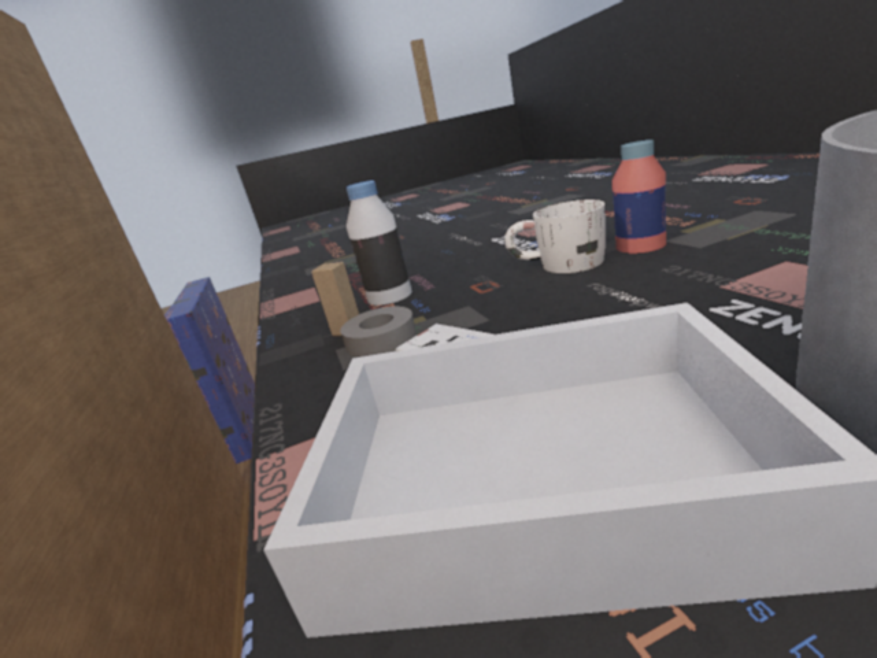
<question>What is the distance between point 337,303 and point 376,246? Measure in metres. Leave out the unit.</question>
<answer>0.086</answer>
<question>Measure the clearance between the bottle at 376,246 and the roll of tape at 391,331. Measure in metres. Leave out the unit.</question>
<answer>0.065</answer>
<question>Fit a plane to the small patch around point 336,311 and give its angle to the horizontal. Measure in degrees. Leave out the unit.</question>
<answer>90</answer>
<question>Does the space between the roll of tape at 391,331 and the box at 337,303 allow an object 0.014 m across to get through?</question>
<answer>No</answer>
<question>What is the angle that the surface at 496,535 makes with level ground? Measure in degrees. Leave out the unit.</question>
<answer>90</answer>
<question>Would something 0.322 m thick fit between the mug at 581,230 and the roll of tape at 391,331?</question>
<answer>No</answer>
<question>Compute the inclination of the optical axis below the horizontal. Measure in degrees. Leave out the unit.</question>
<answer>23</answer>
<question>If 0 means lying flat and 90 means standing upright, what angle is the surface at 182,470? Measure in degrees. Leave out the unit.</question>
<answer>90</answer>
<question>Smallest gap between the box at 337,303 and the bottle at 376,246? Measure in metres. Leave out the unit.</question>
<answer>0.056</answer>
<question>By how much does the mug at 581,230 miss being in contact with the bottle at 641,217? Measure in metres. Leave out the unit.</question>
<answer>0.019</answer>
